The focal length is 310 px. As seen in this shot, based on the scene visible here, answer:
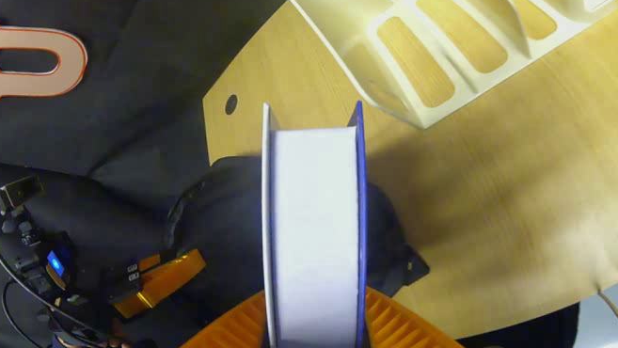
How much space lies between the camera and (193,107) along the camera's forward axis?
885 mm

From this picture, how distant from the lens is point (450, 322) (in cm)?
30.6

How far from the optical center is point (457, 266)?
12.40 inches

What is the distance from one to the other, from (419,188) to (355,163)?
0.911 feet

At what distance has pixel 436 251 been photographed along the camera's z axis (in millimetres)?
336

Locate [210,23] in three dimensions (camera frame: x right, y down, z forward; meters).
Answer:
(-0.224, -0.385, 0.581)

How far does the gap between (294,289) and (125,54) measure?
703 millimetres

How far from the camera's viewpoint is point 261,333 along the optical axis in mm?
101

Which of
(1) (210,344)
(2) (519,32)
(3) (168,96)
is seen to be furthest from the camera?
(3) (168,96)

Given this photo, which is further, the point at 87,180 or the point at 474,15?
the point at 87,180

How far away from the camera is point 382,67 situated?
1.225 feet

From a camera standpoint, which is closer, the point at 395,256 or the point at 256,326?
the point at 256,326

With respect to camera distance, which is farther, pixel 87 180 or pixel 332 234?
pixel 87 180

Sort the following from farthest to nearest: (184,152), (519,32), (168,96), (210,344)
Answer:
(184,152)
(168,96)
(519,32)
(210,344)

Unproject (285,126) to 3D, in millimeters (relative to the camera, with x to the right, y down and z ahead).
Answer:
(-44, -101, 561)

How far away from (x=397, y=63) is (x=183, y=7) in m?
0.452

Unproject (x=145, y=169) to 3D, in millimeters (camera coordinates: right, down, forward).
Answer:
(-591, -15, 978)

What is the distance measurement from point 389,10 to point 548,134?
308mm

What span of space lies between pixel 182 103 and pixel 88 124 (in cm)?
30.8

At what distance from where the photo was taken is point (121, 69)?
586 millimetres

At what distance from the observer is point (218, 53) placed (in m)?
0.695

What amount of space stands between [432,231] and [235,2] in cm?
62.5

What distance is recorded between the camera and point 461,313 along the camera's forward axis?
0.299 meters
